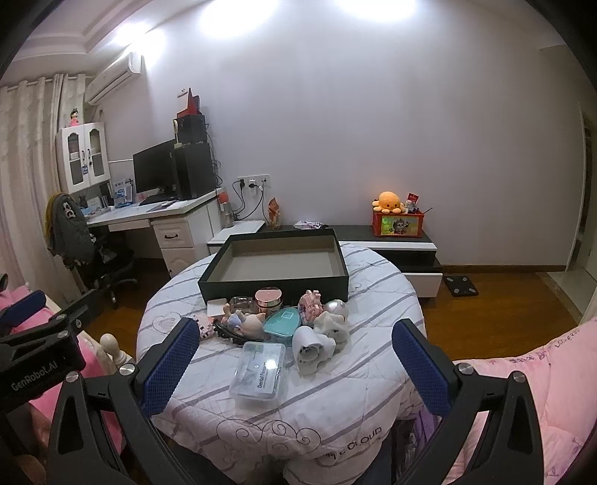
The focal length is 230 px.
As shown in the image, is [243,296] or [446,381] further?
[243,296]

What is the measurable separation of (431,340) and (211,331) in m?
1.21

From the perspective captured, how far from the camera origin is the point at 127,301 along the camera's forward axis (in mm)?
1592

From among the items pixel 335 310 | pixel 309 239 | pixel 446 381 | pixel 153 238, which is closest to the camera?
pixel 446 381

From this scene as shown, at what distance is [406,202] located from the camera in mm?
1443

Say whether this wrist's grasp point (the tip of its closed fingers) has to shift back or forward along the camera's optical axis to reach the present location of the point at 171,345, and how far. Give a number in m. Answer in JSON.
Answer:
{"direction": "back", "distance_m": 0.046}

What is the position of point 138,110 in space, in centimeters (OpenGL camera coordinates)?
(-143.4, 134.6, -143.7)

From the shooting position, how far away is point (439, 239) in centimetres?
153.2

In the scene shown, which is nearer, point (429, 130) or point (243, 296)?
point (243, 296)

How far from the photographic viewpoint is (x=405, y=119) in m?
1.21

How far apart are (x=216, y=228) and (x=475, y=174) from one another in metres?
1.99

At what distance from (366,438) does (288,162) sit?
5.151 ft

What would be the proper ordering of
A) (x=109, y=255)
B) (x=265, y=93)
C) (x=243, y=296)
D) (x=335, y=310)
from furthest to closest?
(x=109, y=255)
(x=265, y=93)
(x=243, y=296)
(x=335, y=310)

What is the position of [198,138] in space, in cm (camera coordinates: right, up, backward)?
(-65.7, 80.0, -133.2)

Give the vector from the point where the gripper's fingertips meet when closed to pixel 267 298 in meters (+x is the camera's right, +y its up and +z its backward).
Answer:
(-0.044, -0.032, -0.237)

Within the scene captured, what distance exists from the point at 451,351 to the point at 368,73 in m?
1.77

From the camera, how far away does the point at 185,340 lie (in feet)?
0.31

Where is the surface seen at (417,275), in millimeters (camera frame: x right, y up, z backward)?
(746, -120, -1250)

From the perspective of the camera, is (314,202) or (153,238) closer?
(314,202)

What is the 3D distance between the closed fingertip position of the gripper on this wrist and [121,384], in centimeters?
9.8

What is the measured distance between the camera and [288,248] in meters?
0.61

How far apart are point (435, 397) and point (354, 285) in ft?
1.29

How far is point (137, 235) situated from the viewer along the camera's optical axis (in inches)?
80.60

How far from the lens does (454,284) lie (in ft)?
4.76

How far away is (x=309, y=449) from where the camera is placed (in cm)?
19.6

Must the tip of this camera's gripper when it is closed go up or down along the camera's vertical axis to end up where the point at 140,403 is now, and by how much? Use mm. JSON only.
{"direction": "down", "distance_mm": 16}

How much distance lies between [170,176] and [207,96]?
0.68 m
